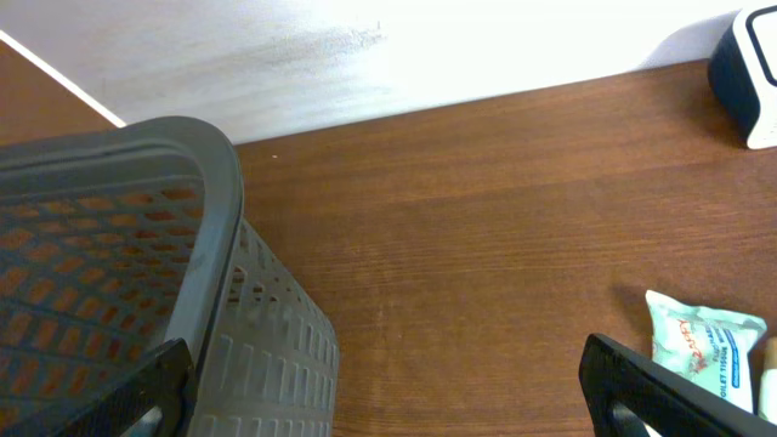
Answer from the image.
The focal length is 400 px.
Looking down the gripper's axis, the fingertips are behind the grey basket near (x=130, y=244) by 212 millimetres.
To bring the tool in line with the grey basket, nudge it left.
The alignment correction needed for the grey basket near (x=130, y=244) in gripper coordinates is 216 millimetres left and 90 millimetres down.
